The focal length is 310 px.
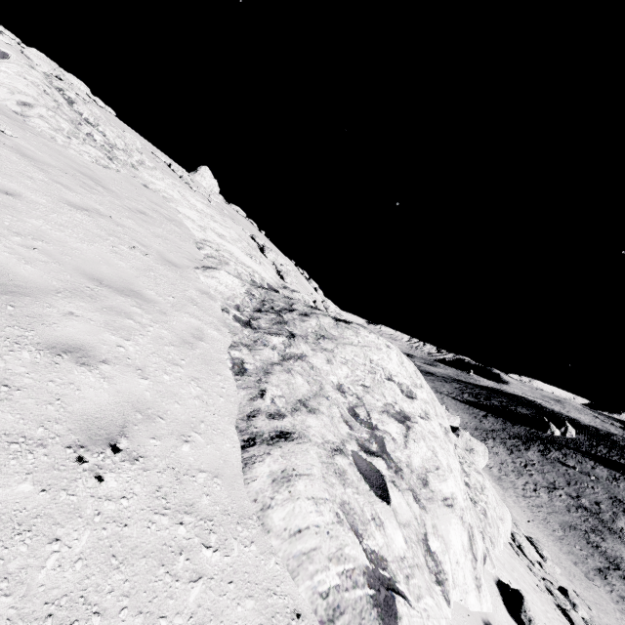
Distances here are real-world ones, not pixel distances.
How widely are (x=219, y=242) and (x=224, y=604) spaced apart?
11796mm

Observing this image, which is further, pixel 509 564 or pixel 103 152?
pixel 103 152

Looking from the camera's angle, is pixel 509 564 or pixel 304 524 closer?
pixel 304 524

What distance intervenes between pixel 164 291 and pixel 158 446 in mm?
3722

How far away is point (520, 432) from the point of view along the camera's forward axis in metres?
55.9

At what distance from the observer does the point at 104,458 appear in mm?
2941

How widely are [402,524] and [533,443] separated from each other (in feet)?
201

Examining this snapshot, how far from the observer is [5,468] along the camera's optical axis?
2381 mm

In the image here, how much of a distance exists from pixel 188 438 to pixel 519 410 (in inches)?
3206

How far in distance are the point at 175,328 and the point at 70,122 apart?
12181 mm

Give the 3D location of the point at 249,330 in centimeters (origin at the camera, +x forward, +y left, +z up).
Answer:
(736, 148, -43)

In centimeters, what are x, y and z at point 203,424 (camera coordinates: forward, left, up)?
(420, 146, -150)

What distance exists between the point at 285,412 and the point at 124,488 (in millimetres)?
2763

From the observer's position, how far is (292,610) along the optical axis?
308 centimetres

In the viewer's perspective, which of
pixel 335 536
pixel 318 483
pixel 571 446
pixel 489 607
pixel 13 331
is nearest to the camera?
pixel 13 331

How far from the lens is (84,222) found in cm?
665

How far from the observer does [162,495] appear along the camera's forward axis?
10.0ft

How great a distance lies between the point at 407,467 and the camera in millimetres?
6547

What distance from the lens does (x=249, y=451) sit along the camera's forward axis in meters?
4.32

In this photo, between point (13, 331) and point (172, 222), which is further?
point (172, 222)

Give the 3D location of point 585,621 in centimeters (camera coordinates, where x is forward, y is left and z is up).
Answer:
(1166, -1019, -1154)

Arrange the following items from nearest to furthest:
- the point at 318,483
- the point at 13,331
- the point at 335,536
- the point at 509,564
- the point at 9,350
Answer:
the point at 9,350
the point at 13,331
the point at 335,536
the point at 318,483
the point at 509,564

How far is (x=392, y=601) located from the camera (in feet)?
12.4
